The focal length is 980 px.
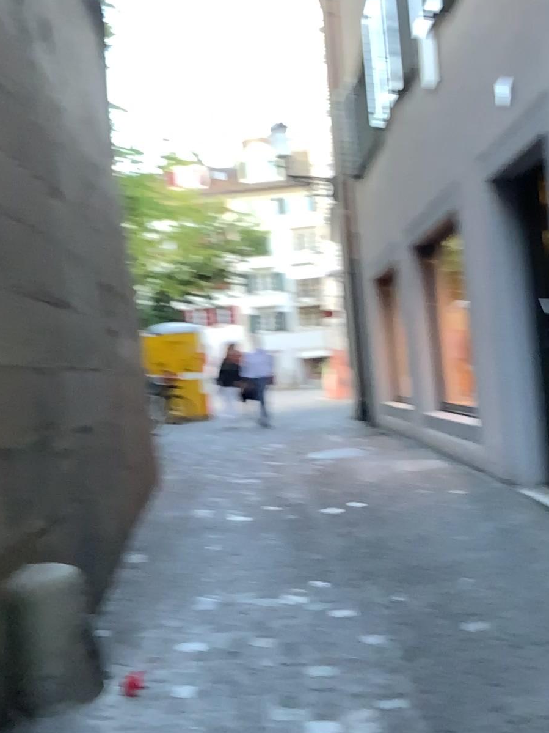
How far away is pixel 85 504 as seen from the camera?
4.07 m

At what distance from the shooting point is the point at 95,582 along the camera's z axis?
4203mm

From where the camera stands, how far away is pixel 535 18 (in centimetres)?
437

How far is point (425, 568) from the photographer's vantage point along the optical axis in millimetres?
4692

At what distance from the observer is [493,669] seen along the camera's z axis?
131 inches

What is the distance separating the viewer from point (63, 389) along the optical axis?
387cm
